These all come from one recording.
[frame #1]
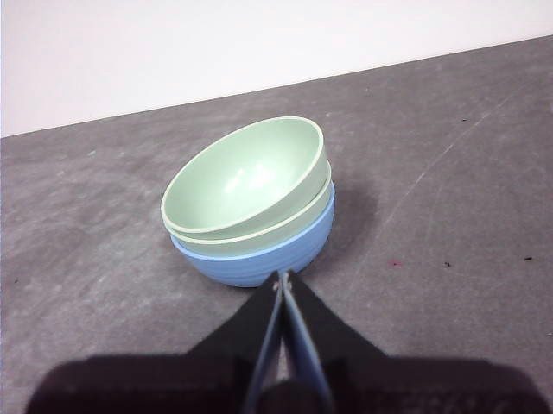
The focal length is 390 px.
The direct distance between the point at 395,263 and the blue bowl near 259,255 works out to 11 cm.
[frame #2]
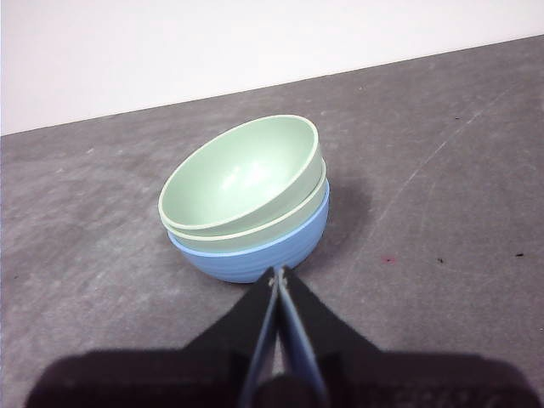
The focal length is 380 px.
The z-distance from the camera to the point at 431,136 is 44 cm.
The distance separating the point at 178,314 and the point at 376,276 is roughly 16 cm.
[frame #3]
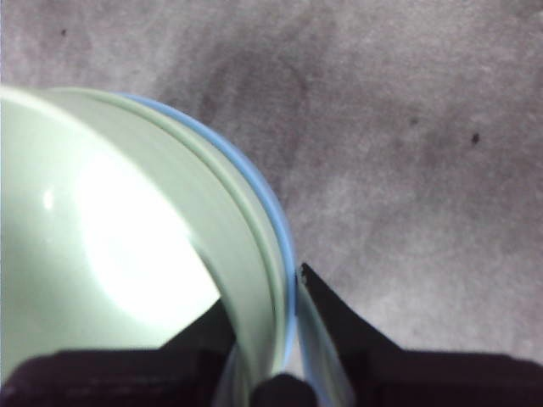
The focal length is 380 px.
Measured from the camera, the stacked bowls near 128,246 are 16 cm away.
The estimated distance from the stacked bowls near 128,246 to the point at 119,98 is 7 cm.
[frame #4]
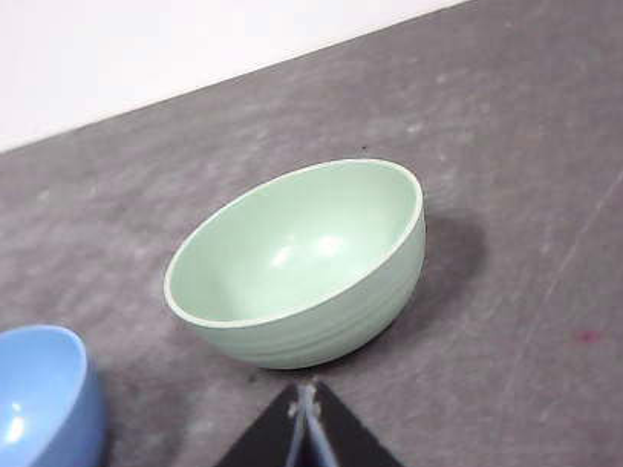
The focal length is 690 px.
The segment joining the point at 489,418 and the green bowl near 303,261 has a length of 16 cm.
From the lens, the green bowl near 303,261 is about 40 cm away.
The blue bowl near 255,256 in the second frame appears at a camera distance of 26 cm.
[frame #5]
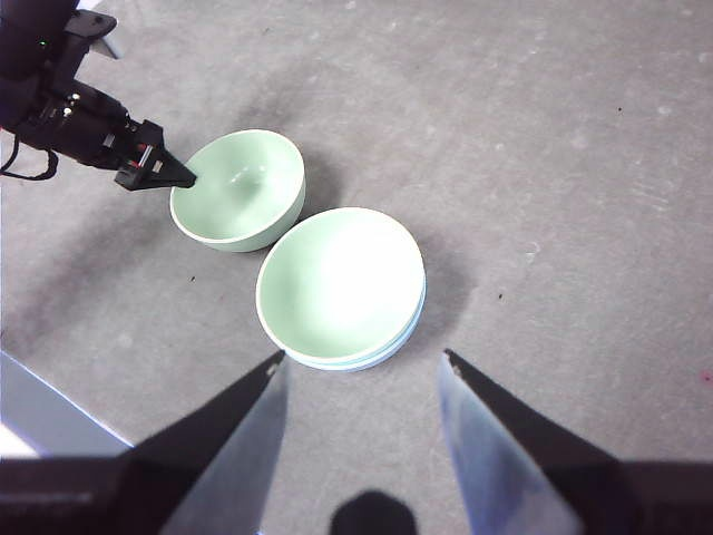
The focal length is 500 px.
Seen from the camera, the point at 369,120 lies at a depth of 57 cm.
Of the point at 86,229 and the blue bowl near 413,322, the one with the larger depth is the point at 86,229.
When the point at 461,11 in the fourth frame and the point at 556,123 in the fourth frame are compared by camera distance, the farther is the point at 461,11 in the fourth frame.
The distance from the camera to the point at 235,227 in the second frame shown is 25 cm.
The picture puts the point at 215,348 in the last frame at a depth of 47 cm.
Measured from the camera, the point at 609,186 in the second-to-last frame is 37 cm away.
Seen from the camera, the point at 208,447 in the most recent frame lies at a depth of 8 cm.
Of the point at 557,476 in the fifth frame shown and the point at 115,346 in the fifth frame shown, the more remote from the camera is the point at 115,346 in the fifth frame shown.
